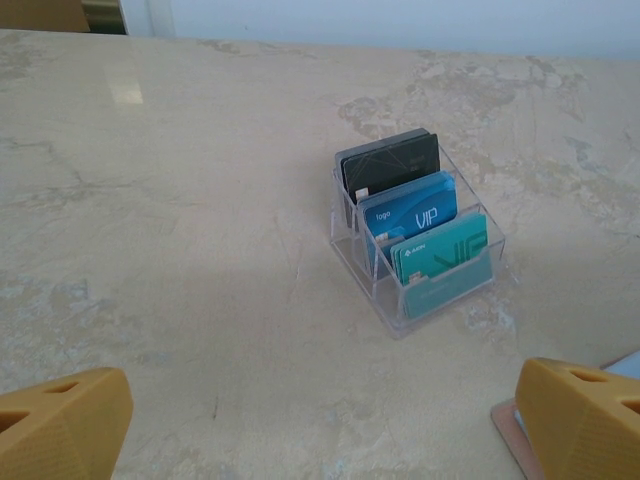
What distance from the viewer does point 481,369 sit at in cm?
27.9

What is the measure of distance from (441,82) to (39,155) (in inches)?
17.88

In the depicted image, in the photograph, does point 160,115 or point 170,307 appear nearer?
point 170,307

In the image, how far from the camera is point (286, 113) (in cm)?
42.2

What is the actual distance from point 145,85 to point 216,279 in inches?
10.15

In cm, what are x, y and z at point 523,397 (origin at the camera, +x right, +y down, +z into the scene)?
(4.9, 3.8, 9.1)

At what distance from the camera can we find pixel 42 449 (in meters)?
0.07

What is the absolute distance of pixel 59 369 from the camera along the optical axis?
9.60 inches

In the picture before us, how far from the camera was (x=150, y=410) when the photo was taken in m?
0.24

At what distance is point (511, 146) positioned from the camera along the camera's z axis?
43.8cm

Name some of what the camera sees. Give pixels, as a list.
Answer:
- clear acrylic stand [446, 287]

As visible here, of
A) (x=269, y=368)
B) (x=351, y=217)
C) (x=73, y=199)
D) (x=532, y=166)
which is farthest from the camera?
(x=532, y=166)

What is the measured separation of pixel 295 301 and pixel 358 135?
0.21 metres

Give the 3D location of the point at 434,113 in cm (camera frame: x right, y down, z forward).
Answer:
(13.9, -14.6, 45.6)

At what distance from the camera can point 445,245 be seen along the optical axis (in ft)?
0.94

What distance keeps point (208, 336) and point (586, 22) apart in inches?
28.47

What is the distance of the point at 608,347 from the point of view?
303mm

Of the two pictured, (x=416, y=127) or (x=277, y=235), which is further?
(x=416, y=127)
